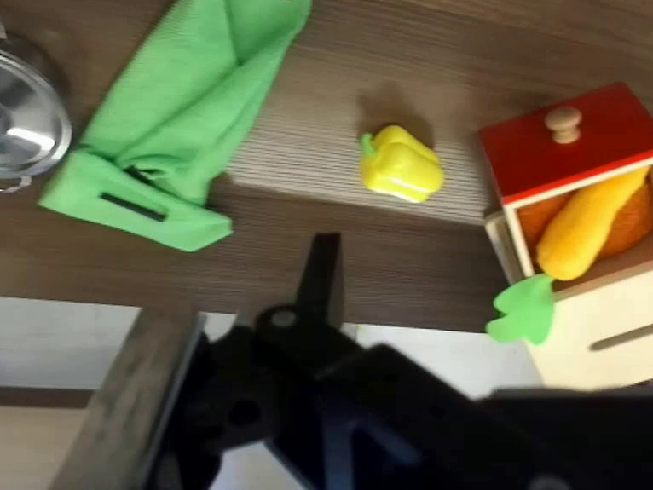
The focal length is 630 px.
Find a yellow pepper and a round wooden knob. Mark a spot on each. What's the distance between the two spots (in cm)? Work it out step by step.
Yellow pepper: at (399, 163), depth: about 45.7 cm
Round wooden knob: at (563, 118), depth: about 45.0 cm
Offset across the image: about 12.2 cm
Depth offset = 45.7 - 45.0 = 0.7 cm
Straight-line distance = sqrt(offset across the image^2 + depth offset^2) = sqrt(12.2^2 + 0.7^2) = 12.2 cm
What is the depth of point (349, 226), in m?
0.545
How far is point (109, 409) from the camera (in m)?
0.090
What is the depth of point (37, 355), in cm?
166.3
